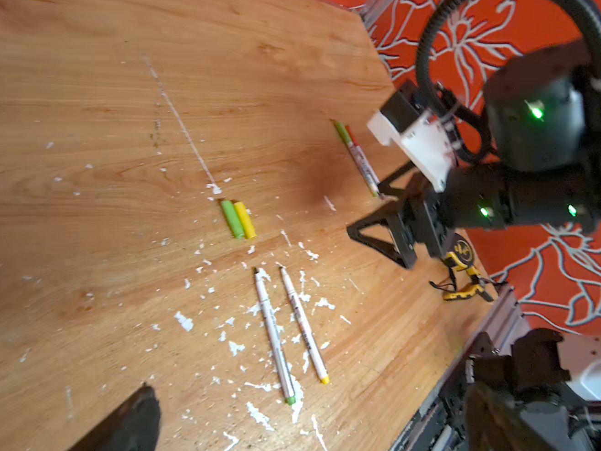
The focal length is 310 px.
<question>Is the separation between the white pen at (286, 278) and the tool tip below 610 millimetres? Answer in JSON.</question>
<answer>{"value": true}</answer>
